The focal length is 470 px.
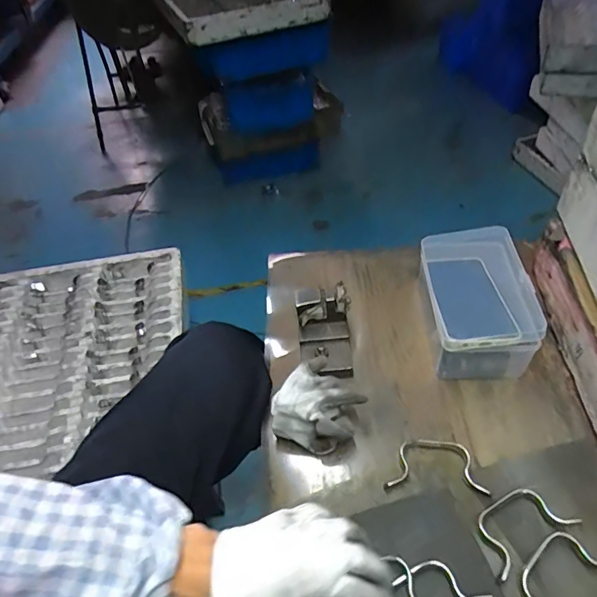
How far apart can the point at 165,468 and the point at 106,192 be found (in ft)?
6.720

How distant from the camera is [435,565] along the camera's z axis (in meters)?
0.419

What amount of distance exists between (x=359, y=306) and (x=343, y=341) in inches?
3.27

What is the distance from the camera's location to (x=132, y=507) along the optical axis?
0.401m

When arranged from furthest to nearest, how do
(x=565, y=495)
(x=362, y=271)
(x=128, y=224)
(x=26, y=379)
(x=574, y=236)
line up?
(x=128, y=224) → (x=26, y=379) → (x=362, y=271) → (x=574, y=236) → (x=565, y=495)

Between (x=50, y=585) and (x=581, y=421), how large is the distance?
0.535 m

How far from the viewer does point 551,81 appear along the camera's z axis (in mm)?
1748

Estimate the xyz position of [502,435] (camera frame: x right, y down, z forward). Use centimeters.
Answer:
(22.8, 15.4, 52.6)

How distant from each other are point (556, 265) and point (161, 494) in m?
0.533

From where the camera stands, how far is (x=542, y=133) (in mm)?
2194

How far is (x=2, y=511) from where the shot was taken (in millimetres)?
349

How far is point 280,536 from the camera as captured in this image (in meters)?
0.366

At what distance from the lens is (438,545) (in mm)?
437

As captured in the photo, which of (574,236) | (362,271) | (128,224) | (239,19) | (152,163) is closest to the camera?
(574,236)

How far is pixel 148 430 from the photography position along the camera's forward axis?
0.491 m

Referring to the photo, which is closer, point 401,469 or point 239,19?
point 401,469

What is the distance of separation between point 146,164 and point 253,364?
2173 mm

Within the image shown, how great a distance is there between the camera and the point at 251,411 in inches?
20.61

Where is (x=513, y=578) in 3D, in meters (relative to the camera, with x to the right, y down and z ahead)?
(0.190, 0.247, 0.415)

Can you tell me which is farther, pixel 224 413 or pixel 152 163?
pixel 152 163

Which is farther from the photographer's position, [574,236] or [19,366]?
[19,366]

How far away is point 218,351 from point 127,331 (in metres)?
0.536

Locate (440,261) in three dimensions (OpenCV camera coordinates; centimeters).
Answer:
(19.4, -5.1, 64.6)
